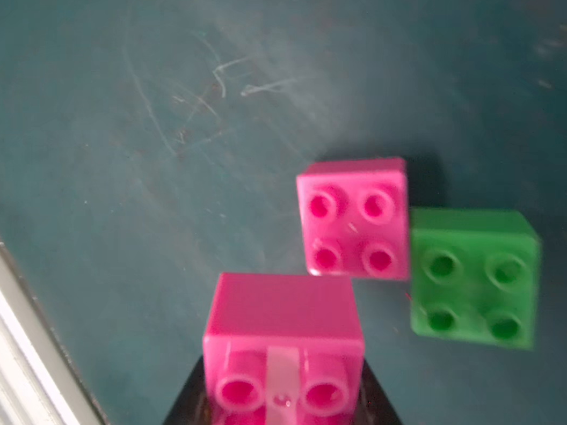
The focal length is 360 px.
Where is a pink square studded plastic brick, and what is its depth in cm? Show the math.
Pixel: (282, 341)
Endpoints: (205, 369), (360, 374)
Size in pixels = √((360 - 205)² + (374 - 369)²) = 155 px
True size ≈ 3.2 cm
Distance from the camera = focal length × true size / size in pixels = 360 × 3.2 / 155 = 7.4 cm
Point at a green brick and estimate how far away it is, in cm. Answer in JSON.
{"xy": [475, 251], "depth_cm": 10.2}
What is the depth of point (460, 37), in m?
0.111
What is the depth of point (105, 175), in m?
0.166
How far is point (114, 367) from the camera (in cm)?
19.1
